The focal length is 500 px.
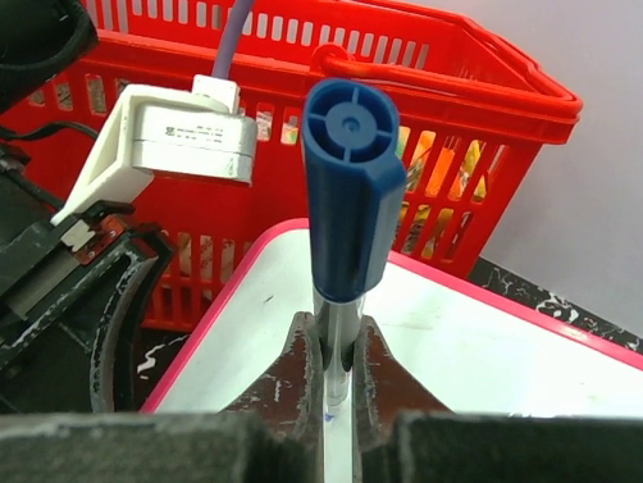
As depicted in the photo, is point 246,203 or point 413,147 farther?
point 246,203

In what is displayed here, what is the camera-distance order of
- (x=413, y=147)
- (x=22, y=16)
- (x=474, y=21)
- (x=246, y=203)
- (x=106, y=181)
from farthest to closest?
(x=474, y=21), (x=246, y=203), (x=413, y=147), (x=22, y=16), (x=106, y=181)

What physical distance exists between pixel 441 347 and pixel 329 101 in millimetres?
147

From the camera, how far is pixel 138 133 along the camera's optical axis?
0.17 m

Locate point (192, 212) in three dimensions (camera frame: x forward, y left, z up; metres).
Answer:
(0.331, 0.083, 0.019)

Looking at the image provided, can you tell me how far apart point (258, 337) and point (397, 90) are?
0.15 meters

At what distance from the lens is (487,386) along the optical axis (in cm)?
18.2

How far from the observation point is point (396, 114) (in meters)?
0.06

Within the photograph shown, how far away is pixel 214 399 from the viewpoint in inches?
8.19

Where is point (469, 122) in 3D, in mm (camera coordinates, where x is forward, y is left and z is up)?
(283, -84, 67)

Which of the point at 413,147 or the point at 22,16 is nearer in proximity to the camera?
the point at 22,16

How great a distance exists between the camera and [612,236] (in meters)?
0.50

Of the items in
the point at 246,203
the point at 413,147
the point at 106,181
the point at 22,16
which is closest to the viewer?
the point at 106,181

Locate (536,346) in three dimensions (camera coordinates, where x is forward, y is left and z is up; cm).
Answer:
(18.8, -8.3, -4.1)

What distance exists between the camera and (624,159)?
47.2 centimetres

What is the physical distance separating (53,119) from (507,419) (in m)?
0.32

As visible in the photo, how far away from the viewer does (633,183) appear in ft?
1.55

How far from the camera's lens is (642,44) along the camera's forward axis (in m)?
0.44

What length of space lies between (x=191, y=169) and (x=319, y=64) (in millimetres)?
120

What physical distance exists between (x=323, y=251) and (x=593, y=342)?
161mm

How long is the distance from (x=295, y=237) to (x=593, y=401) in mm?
144

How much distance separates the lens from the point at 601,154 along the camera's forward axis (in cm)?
48.4

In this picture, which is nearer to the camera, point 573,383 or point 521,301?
point 573,383
